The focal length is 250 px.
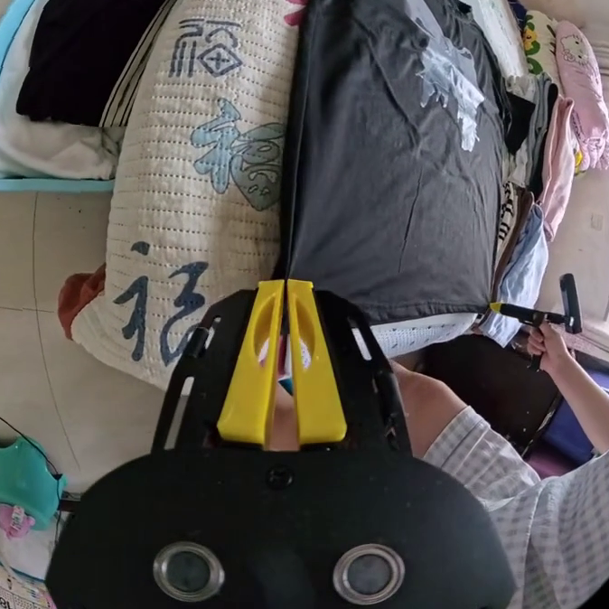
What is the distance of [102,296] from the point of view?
226 mm

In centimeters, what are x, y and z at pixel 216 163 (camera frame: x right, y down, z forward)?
(-6.5, -10.4, 16.3)

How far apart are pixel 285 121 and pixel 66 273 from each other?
63.4 cm

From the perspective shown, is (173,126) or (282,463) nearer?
(282,463)

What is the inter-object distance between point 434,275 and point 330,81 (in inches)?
11.09

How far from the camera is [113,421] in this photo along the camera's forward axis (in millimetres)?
652

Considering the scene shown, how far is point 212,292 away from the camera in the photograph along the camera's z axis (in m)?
0.187

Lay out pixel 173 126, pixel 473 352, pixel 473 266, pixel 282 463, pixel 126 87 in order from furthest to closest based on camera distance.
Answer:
pixel 473 352 > pixel 473 266 > pixel 126 87 > pixel 173 126 > pixel 282 463

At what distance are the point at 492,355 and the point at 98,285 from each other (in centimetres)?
152.3

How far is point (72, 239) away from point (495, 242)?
966 mm

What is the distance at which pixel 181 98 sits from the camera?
13.8 cm

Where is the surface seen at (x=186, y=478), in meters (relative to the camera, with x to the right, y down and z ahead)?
(-0.026, 0.040, 0.046)

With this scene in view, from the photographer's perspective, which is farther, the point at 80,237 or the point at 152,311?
the point at 80,237

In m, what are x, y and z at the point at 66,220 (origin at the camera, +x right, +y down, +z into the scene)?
(-0.557, -0.182, 0.403)

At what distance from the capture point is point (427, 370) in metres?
1.465

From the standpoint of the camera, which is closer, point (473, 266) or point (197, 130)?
point (197, 130)

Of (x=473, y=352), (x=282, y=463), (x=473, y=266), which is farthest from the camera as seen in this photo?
(x=473, y=352)

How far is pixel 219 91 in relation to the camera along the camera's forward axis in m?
0.144

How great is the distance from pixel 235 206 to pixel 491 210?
493 millimetres

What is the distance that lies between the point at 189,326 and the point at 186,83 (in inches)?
7.71

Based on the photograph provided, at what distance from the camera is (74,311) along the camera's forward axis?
0.218 m

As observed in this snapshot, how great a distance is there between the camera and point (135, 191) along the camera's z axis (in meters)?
0.152

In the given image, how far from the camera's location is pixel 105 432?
646 millimetres
